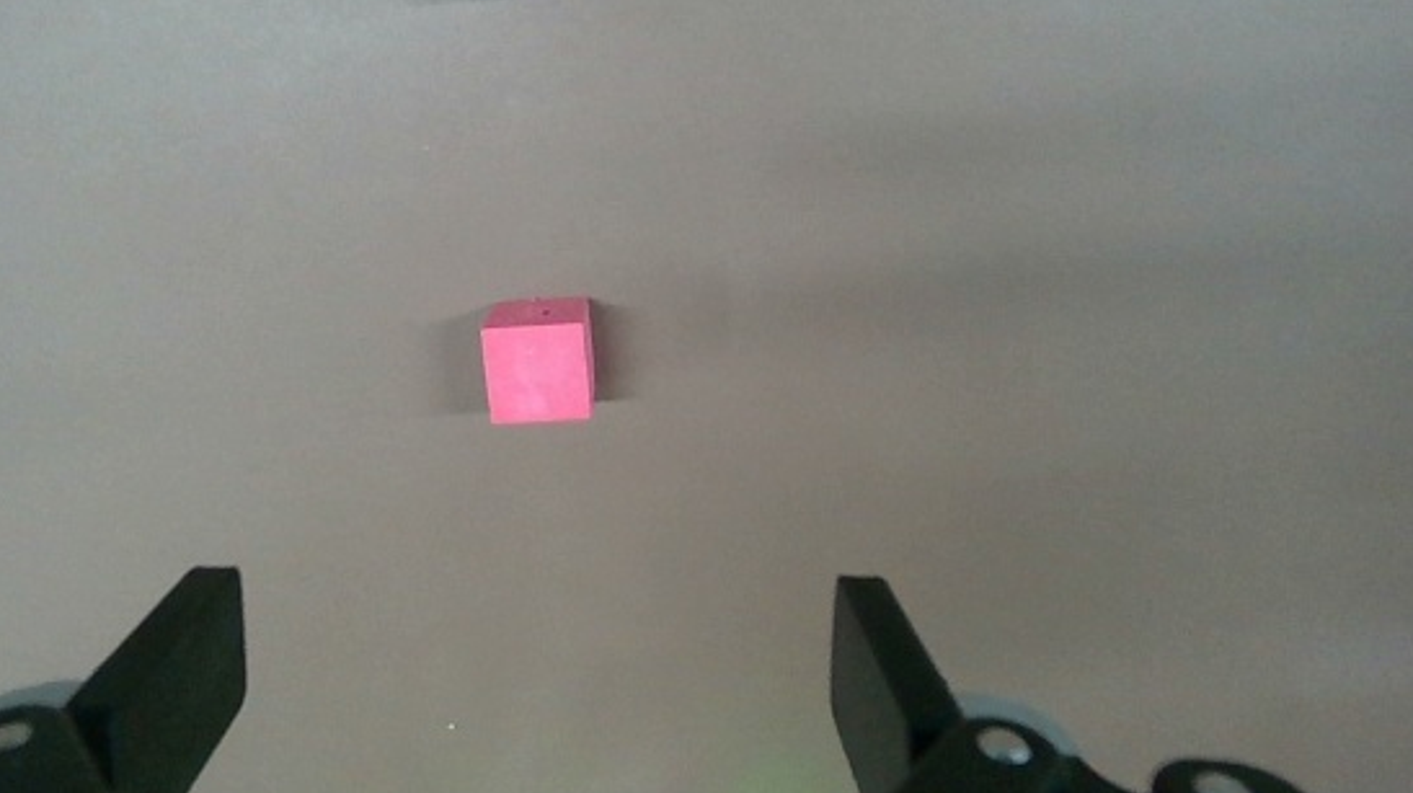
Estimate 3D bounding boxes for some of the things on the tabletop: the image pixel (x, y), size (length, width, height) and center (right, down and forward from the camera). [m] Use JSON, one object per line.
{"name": "pink cube", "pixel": [538, 360], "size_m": [0.065, 0.064, 0.060], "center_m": [-0.100, -0.026, 0.607]}

